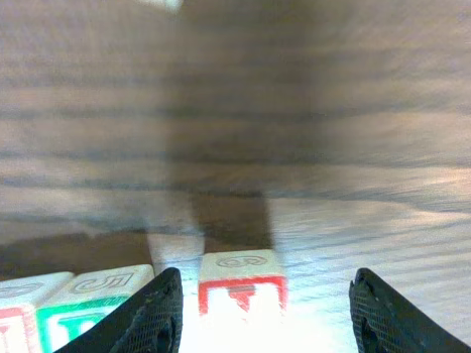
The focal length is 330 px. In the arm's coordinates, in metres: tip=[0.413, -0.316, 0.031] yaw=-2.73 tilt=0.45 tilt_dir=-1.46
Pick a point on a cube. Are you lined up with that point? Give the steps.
Cube: at (95, 292)
Spot straight below the gripper: (258, 281)
Gap right in the picture ≈ -0.050 m
Gap up in the picture ≈ -0.005 m
Picture right, in the arm's axes = (cos(yaw), sin(yaw)) = (cos(-2.73), sin(-2.73)) = (-0.916, -0.400)
Picture up, in the arm's axes = (-sin(yaw), cos(yaw)) = (0.400, -0.916)
Move = gap right × picture right + gap up × picture up = -0.050 × (-0.916, -0.400) + (-0.005) × (0.400, -0.916) = (0.044, 0.025) m
Target = tip + move = (0.413, -0.316) + (0.044, 0.025) = (0.457, -0.291) m
Length of the move = √(0.044² + 0.025²) = 0.051 m
Lined up (within 0.02 m)? 0.051 ≥ 0.02, so no
